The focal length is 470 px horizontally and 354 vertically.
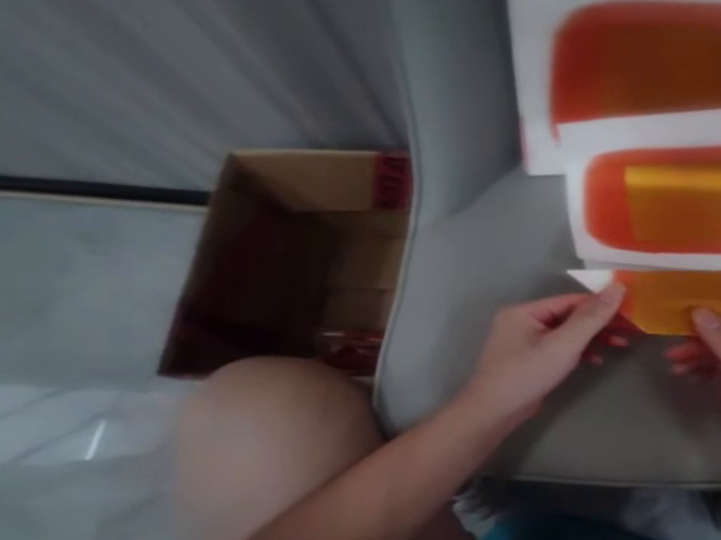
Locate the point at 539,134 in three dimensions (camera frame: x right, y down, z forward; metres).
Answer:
(0.137, -0.149, 0.390)

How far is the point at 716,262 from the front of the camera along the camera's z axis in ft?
1.003

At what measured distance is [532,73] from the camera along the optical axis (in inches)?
13.61

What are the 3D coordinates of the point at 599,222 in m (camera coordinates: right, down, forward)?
(0.182, -0.058, 0.364)

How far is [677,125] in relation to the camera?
334 millimetres

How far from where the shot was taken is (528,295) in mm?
369

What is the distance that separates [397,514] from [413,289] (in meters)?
0.223

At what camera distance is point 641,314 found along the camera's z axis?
0.257m

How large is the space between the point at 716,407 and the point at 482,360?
17.4 cm

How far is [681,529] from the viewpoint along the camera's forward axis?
1.774 ft

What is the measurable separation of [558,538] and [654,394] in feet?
1.550

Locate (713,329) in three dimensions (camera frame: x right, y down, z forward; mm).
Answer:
(192, 39, 222)

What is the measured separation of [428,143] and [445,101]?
0.040 meters

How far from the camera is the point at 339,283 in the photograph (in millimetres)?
988

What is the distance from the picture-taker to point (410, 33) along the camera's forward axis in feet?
1.157

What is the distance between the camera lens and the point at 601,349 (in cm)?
31.1

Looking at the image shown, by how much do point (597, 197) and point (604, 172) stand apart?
0.092 ft
